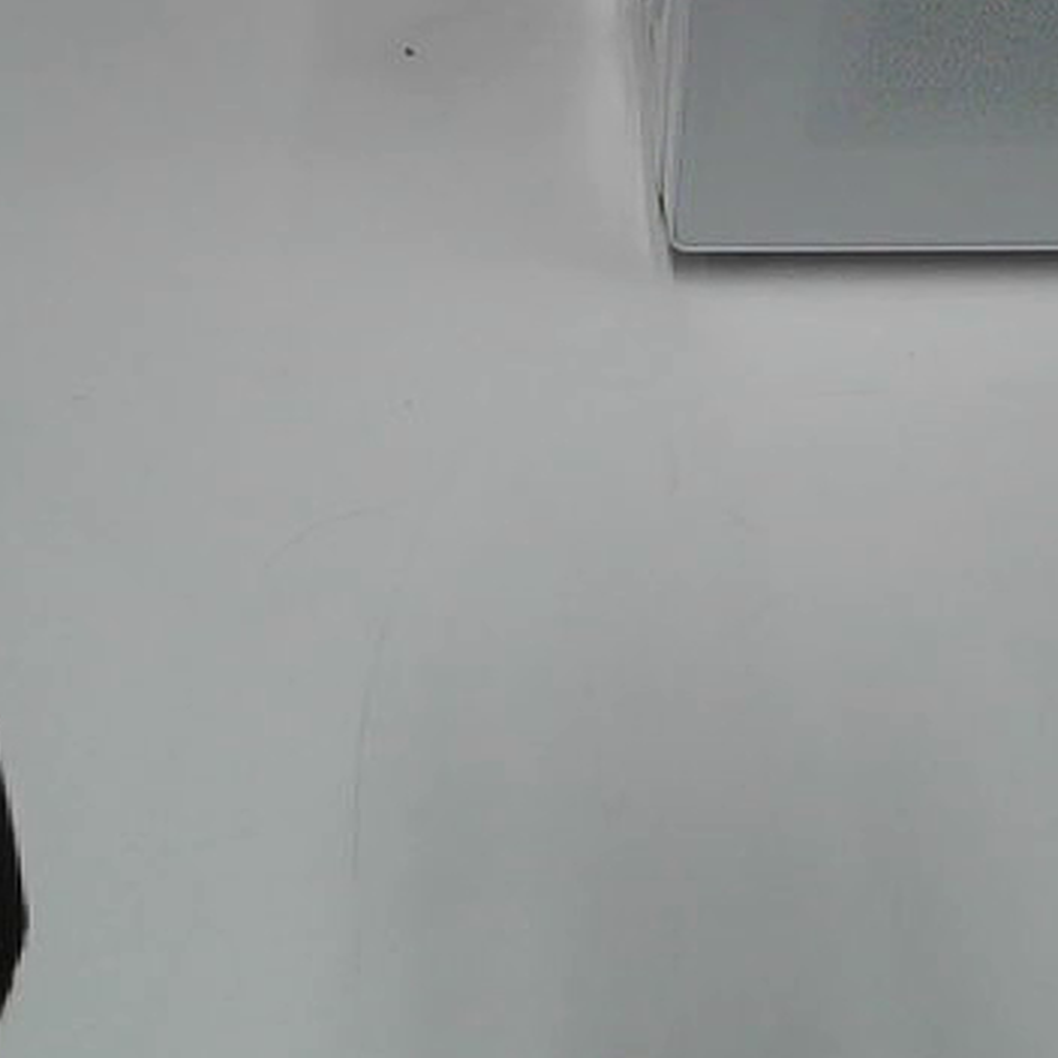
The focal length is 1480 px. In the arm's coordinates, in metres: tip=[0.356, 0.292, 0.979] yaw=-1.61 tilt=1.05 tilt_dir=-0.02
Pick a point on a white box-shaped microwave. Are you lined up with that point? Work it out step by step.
White box-shaped microwave: at (945, 34)
Spot straight below the gripper: below the image
Error right in the image: about 0.109 m
Error up in the image: about 0.352 m
Image right, in the arm's axes = (cos(yaw), sin(yaw)) = (cos(-1.61), sin(-1.61)) = (-0.039, -0.999)
Image up, in the arm's axes = (-sin(yaw), cos(yaw)) = (0.999, -0.039)
Move = error right * image right + error up * image up = 0.109 * (-0.039, -0.999) + 0.352 * (0.999, -0.039) = (0.347, -0.123) m
Goal = tip + move = (0.356, 0.292) + (0.347, -0.123) = (0.703, 0.169) m
Distance to move = sqrt(0.347^2 + (-0.123)^2) = 0.368 m
Lined up (within 0.02 m)? 0.368 >= 0.02, so no
